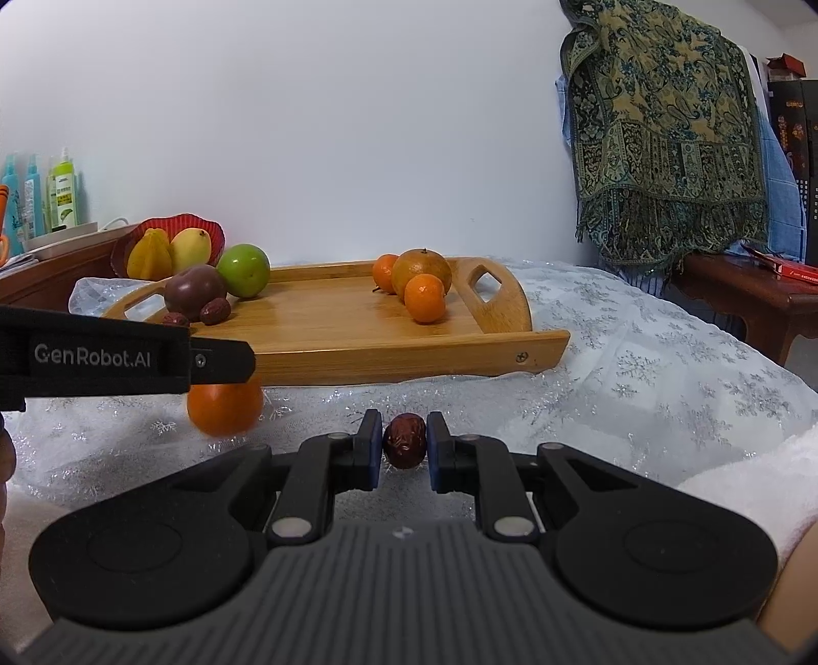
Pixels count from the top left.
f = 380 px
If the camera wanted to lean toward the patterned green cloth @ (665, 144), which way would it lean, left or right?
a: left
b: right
b

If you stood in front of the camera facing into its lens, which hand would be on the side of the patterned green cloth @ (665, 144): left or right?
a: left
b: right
a

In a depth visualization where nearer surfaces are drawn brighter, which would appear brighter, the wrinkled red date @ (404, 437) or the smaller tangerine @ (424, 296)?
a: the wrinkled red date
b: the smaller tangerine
a

